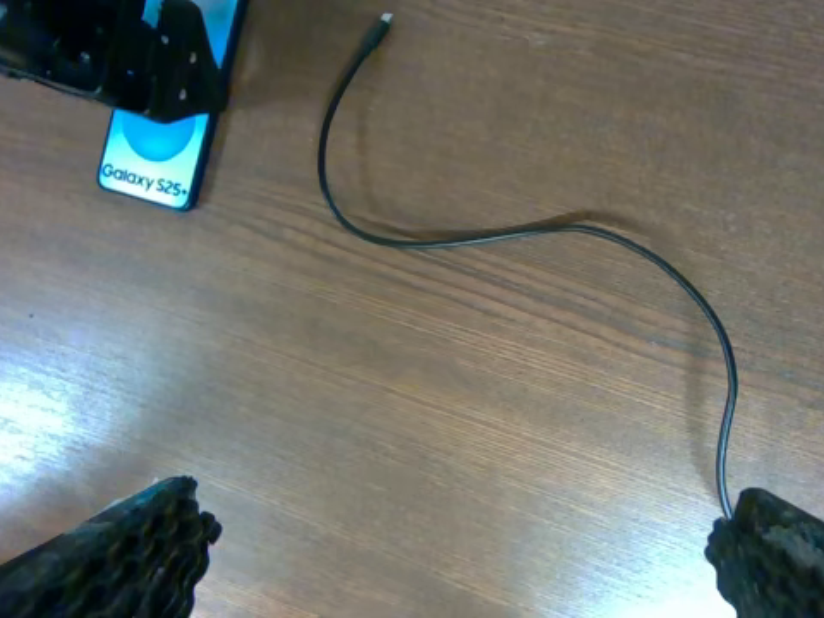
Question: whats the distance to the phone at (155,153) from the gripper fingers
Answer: It's 38.1 cm.

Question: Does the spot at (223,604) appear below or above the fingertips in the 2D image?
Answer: In the 2D image, the spot at (223,604) is below the fingertips.

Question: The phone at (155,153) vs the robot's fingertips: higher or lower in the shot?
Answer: The phone at (155,153) is higher in the shot.

